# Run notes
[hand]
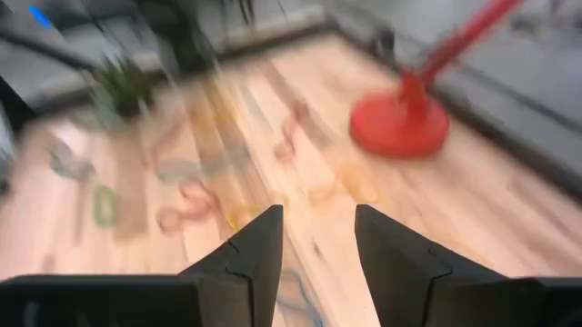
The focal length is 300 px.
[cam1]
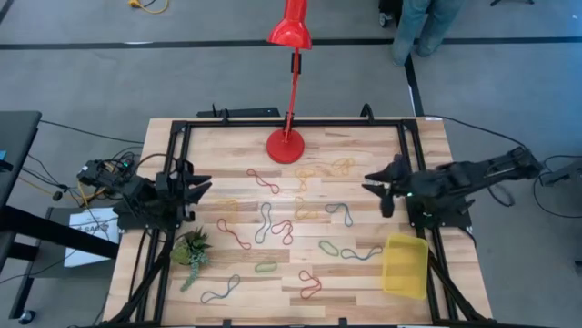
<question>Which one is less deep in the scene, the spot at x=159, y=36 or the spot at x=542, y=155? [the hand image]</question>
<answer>the spot at x=542, y=155</answer>
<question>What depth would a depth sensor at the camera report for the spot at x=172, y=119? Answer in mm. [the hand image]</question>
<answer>562mm</answer>
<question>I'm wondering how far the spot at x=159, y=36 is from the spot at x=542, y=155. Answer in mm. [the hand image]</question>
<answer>709mm</answer>
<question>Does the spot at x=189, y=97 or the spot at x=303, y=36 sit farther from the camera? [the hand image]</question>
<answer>the spot at x=303, y=36</answer>
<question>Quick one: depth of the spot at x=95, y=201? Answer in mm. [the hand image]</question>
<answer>437mm</answer>
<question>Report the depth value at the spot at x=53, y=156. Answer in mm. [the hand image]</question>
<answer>526mm</answer>
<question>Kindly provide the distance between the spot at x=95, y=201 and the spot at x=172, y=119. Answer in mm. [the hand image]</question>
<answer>200mm</answer>
